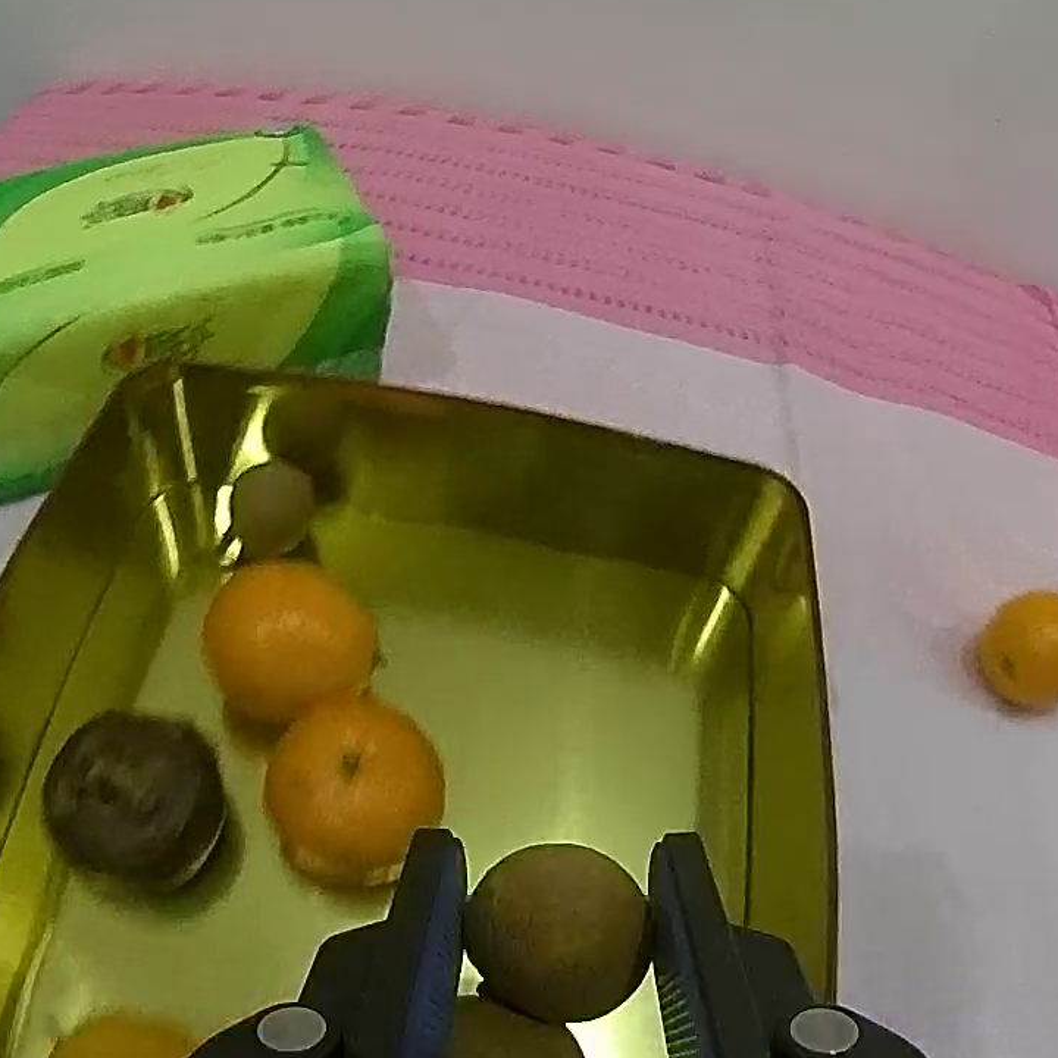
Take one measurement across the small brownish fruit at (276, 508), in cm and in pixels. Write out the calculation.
Actual size ≈ 2.4 cm
Edges: (229, 518), (316, 501)
Apparent size = √((316 - 229)² + (518 - 501)²) = 89 px
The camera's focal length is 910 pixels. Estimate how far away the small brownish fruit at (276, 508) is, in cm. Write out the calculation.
Distance = focal length × actual size / apparent size = 910 × 2.4 / 89 = 24.5 cm
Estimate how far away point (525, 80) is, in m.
0.387
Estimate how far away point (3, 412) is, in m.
0.210
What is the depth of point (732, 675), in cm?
24.0
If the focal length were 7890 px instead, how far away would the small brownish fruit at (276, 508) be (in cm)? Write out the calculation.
Distance = focal length × actual size / apparent size = 7890 × 2.4 / 89 = 212.8 cm
